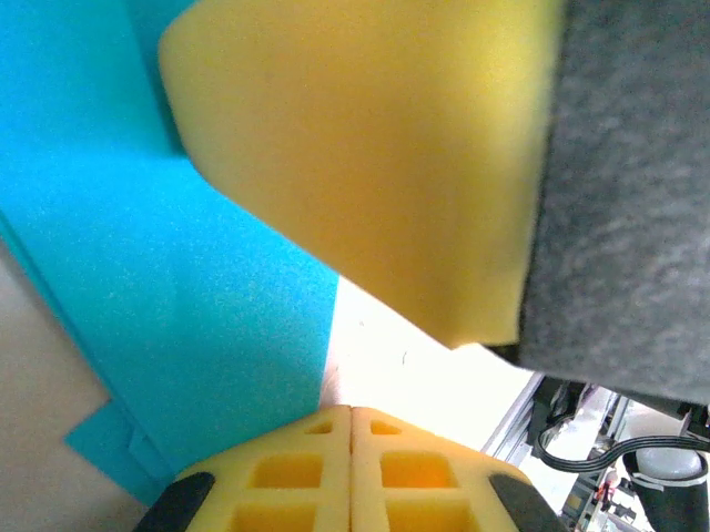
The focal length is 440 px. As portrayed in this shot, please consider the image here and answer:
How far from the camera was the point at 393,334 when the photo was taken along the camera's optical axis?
0.334 ft

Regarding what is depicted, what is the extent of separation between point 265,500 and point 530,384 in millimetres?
210

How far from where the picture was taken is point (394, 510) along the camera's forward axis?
5.8cm

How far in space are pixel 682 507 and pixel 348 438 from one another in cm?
97.4

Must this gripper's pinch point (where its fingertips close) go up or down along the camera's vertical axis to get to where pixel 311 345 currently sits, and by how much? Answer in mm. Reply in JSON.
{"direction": "up", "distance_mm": 21}

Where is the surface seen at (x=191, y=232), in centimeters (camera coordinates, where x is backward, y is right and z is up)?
(-5.4, -1.9, 0.5)

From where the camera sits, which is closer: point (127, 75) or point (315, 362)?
point (127, 75)

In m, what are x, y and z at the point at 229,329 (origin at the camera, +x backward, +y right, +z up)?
(-0.064, -0.017, -0.009)

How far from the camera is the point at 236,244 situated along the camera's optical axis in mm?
60

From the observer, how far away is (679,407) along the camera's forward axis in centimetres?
27.6

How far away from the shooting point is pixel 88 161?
4.3 cm

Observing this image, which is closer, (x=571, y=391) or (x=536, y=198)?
(x=536, y=198)

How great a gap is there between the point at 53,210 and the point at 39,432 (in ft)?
0.084

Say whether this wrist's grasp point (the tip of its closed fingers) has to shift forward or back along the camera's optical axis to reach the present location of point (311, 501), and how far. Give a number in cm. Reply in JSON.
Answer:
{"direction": "back", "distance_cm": 3.5}

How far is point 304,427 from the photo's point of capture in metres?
0.080

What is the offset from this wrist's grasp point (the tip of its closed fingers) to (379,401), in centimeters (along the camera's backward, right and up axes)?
(-1.4, 0.7, 0.2)

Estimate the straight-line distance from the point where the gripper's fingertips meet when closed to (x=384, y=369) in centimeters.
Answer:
1.7

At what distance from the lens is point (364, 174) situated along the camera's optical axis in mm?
30

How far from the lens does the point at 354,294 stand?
0.086 meters

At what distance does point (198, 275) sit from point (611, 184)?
0.155 feet

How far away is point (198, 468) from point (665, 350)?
62mm

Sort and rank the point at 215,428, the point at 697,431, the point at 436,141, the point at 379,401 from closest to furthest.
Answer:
the point at 436,141 → the point at 215,428 → the point at 379,401 → the point at 697,431

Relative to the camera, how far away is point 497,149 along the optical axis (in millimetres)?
24

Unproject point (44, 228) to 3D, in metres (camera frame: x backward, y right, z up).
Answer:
(-0.042, -0.029, 0.004)

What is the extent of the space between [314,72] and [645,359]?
0.105 ft

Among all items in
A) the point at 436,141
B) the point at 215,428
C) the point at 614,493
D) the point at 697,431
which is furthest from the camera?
the point at 614,493

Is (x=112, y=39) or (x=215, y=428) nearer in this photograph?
(x=112, y=39)
